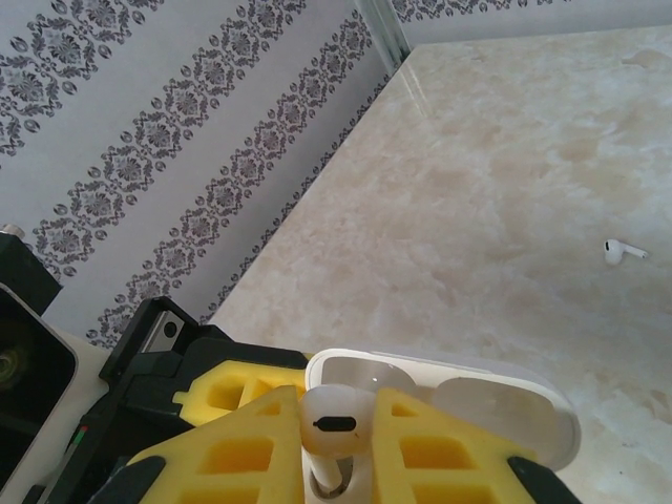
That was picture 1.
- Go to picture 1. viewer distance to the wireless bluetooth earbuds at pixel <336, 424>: 8cm
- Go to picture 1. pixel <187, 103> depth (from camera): 57cm
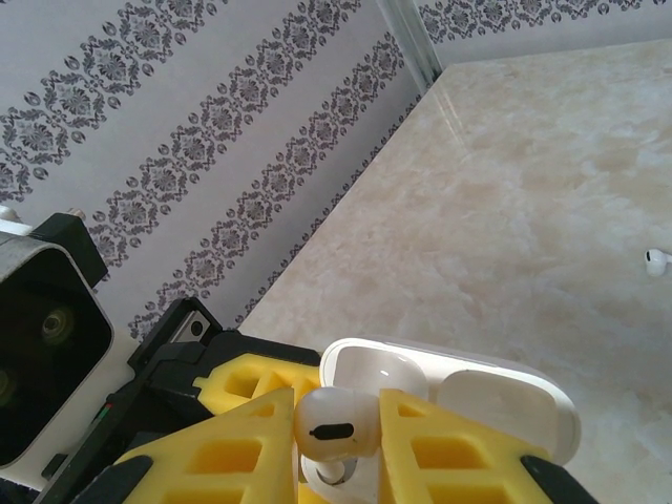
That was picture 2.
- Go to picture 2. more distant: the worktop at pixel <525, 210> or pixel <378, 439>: The worktop at pixel <525, 210>
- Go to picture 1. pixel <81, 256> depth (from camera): 53cm
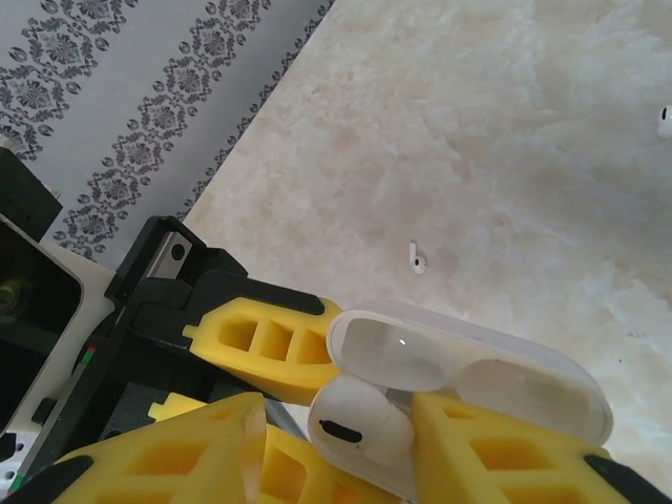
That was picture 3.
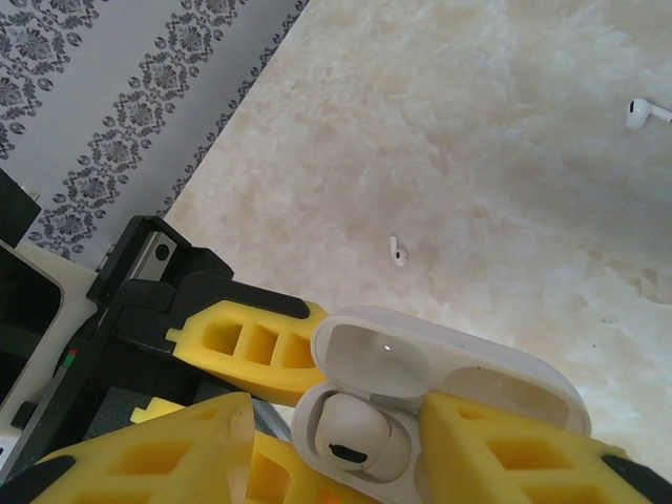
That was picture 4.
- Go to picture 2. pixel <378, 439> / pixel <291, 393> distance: 2cm
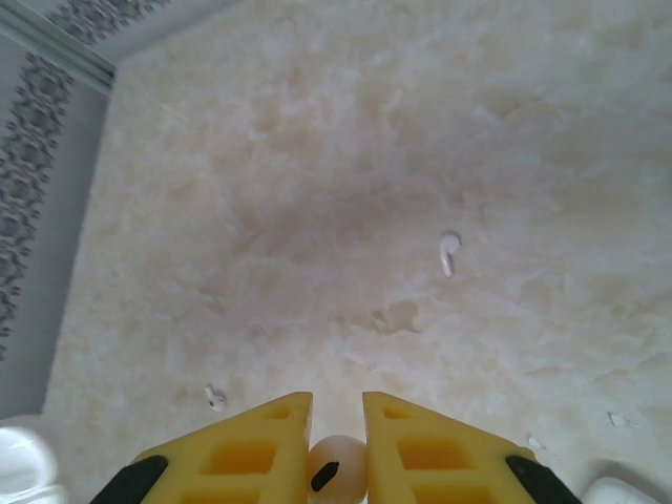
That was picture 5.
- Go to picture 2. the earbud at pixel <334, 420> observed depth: 8cm
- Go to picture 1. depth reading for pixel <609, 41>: 51cm
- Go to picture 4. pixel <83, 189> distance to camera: 55cm
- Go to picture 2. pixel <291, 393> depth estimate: 9cm
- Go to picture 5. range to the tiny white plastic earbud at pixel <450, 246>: 33cm
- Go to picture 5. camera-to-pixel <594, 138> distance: 30cm
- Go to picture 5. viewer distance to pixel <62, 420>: 54cm
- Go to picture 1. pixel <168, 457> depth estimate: 6cm
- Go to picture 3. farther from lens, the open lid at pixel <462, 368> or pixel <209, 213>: Pixel <209, 213>
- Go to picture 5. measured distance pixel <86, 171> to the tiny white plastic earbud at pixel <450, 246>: 66cm
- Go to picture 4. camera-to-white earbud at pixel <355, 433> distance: 9cm
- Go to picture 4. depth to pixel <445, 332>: 9cm
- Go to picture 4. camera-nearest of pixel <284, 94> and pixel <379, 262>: Pixel <379, 262>
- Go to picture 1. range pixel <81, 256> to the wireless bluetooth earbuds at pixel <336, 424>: 56cm
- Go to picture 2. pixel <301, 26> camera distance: 63cm
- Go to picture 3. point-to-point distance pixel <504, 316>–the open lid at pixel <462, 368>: 27cm
